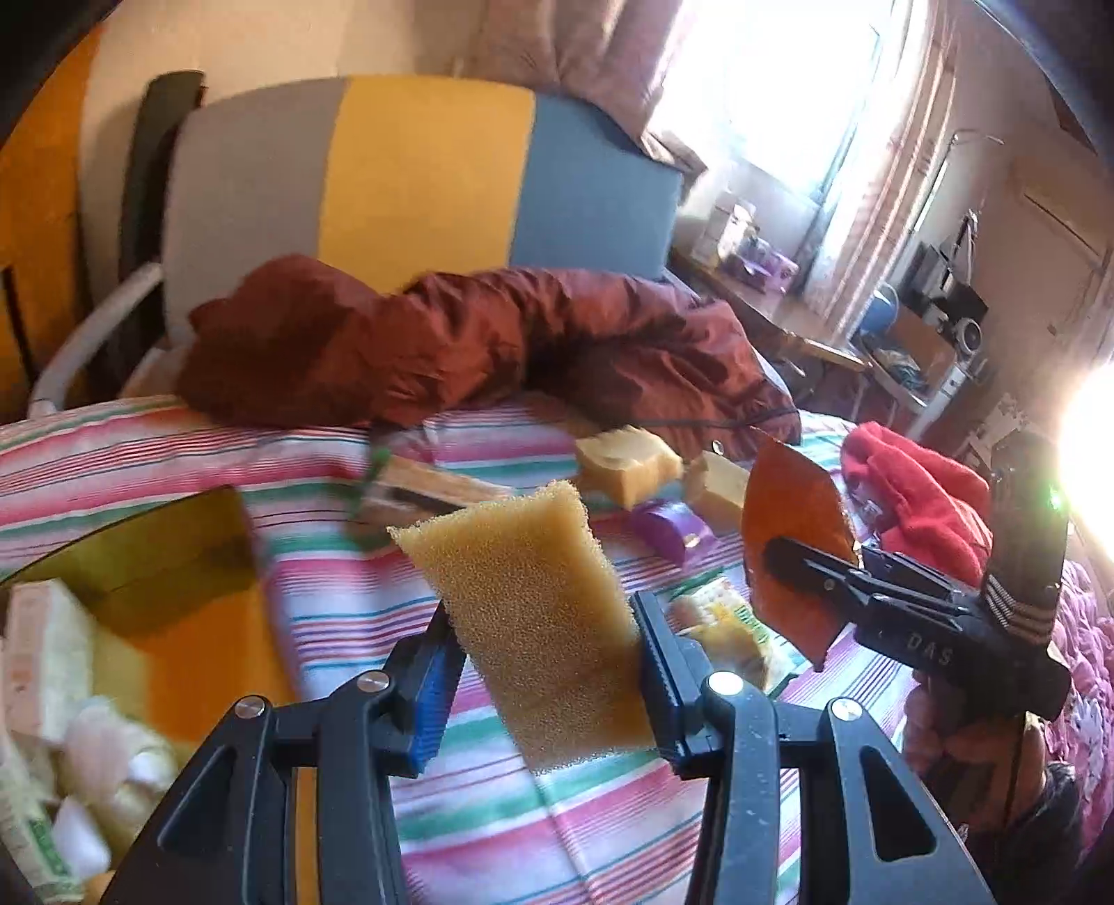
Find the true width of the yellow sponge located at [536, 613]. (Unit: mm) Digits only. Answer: 41
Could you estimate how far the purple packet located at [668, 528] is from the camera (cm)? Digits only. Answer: 30.8
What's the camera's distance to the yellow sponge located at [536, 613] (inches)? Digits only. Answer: 3.9
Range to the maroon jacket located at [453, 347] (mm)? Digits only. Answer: 294
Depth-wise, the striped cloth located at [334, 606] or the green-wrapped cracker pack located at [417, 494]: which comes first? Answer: striped cloth
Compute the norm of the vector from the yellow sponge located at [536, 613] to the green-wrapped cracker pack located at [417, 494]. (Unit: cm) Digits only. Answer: 18.8
